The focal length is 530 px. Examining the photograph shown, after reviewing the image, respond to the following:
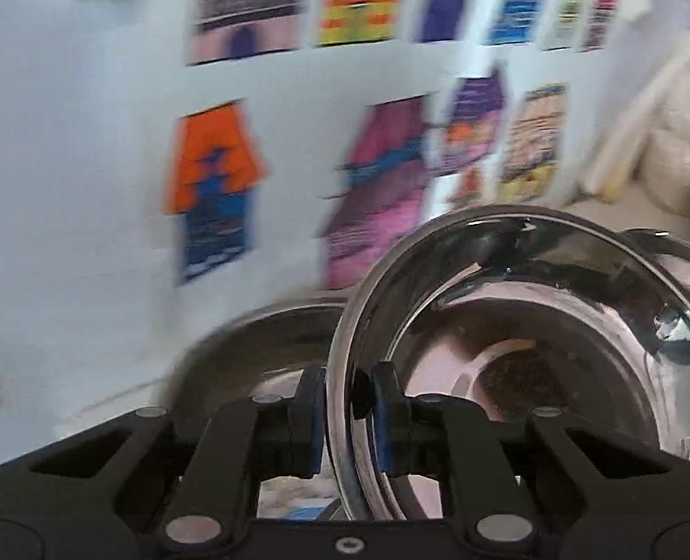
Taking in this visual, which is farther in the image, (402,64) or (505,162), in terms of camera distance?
(505,162)

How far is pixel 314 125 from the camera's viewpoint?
0.228m

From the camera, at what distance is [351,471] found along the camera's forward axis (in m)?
0.125

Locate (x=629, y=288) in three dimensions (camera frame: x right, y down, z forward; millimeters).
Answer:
(113, 4, 189)

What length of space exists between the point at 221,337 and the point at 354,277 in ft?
0.334

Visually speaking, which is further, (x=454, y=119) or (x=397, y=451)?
(x=454, y=119)

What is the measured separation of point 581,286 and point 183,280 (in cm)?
17.2

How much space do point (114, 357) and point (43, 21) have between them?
15.5cm

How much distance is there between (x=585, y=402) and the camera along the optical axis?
0.191m

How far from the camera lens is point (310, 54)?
0.203 metres

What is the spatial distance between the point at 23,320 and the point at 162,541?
174mm

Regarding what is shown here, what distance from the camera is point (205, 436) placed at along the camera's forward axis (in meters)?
0.087

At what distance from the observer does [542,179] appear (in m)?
0.389

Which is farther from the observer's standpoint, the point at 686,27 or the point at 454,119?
the point at 686,27

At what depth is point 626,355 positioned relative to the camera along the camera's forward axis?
7.49 inches

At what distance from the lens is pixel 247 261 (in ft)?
0.828

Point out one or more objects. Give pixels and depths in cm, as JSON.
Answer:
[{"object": "steel plate", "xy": [550, 349], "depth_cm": 20.0}]

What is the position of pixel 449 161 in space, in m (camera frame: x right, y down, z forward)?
(0.062, -0.070, 0.306)
